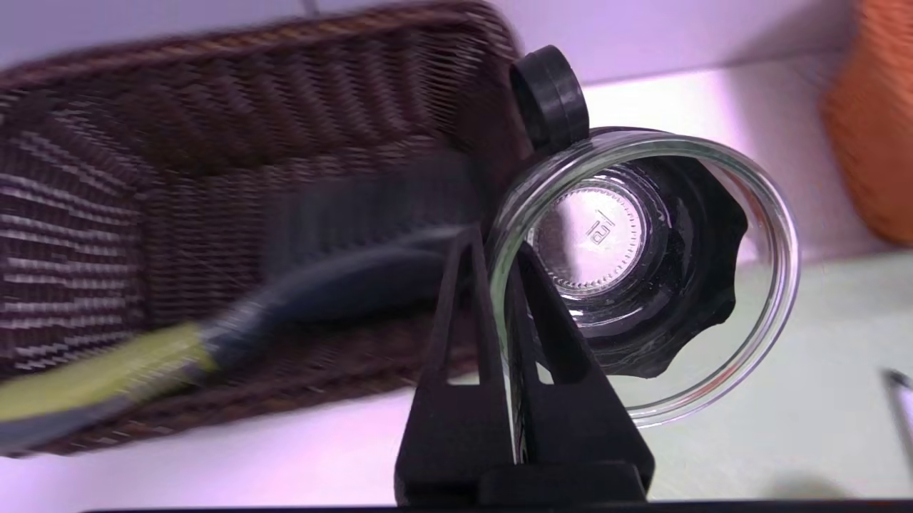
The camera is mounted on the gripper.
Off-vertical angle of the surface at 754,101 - 90 deg
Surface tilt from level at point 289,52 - 87 deg
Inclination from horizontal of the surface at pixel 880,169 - 77 deg
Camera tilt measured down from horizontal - 74 deg
